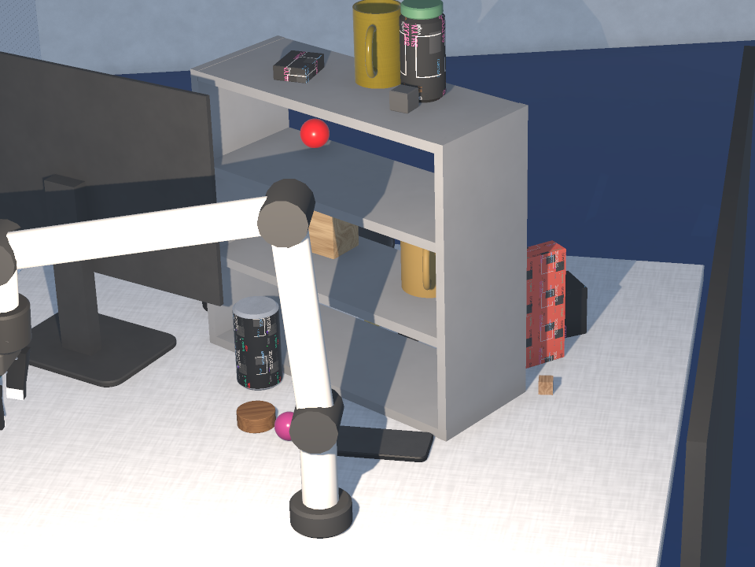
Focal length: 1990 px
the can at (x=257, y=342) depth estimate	280 cm
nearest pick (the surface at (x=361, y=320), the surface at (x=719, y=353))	the surface at (x=719, y=353)
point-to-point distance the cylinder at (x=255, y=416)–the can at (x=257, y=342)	12 cm
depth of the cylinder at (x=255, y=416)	273 cm
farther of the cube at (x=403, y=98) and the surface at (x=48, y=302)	the surface at (x=48, y=302)
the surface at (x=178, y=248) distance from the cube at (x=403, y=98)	41 cm
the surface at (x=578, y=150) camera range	546 cm
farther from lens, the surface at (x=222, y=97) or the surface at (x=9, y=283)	the surface at (x=222, y=97)
